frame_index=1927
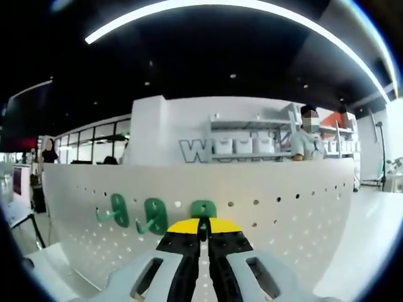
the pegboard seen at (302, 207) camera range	0.1 m
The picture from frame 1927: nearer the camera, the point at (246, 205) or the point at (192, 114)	the point at (246, 205)
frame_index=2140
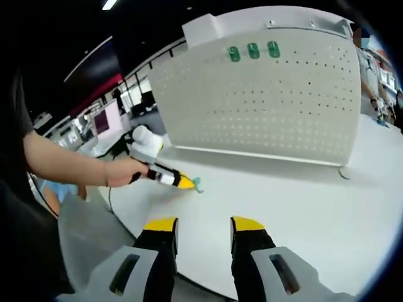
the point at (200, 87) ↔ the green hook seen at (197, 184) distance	0.3 m
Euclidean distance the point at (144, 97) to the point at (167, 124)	2.7 m
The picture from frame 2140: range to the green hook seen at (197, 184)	0.4 m
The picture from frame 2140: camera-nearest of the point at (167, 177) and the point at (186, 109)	the point at (167, 177)
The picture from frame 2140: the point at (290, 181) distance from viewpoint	0.3 m
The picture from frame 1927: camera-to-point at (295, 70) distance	1.6 m
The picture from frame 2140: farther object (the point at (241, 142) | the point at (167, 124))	the point at (167, 124)
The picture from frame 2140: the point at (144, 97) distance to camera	2.6 m
